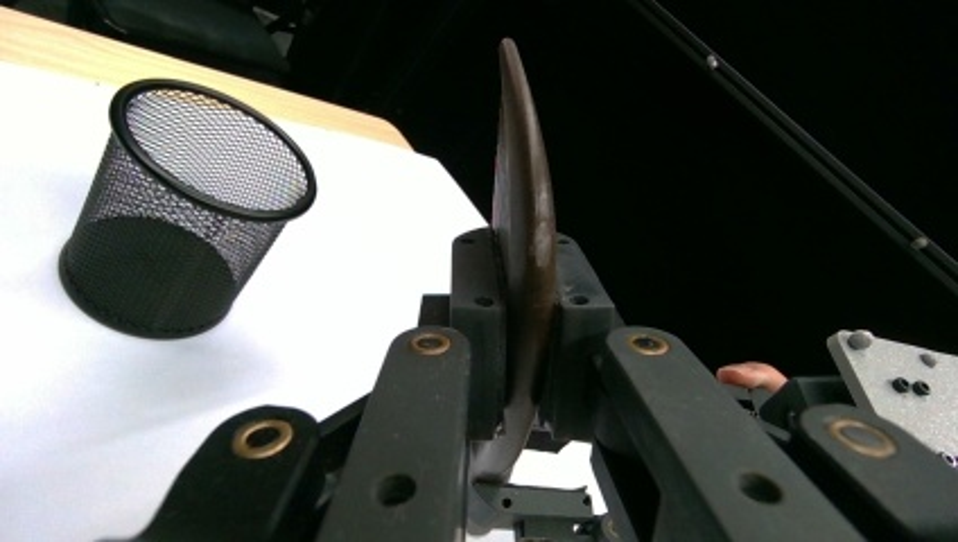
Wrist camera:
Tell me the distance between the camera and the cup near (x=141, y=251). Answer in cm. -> About 21 cm.
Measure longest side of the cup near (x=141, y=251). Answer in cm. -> About 13 cm.
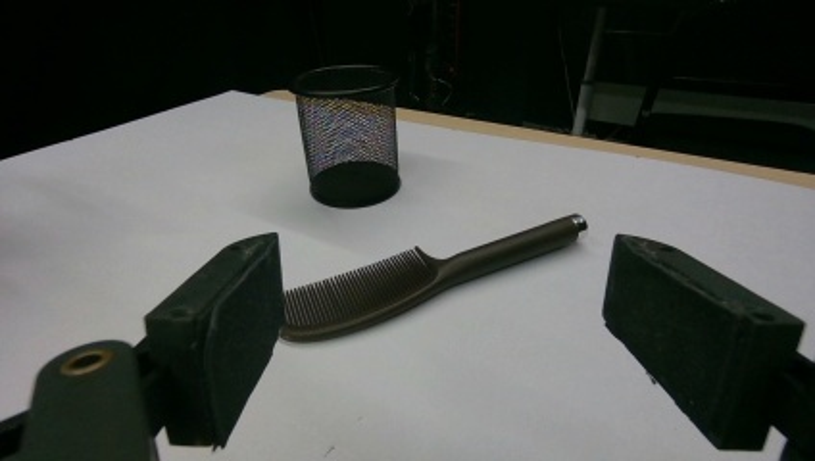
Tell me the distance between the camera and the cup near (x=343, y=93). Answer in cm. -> About 30 cm.
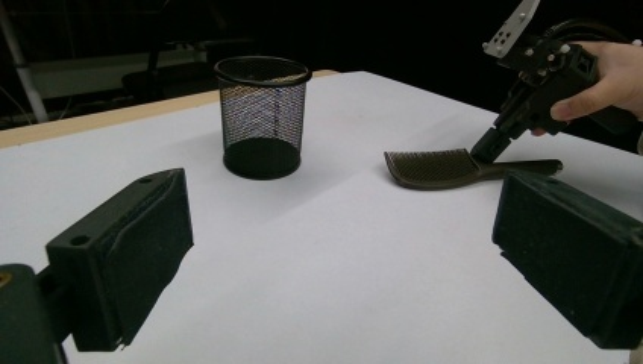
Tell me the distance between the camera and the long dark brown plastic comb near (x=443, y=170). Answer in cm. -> About 36 cm.
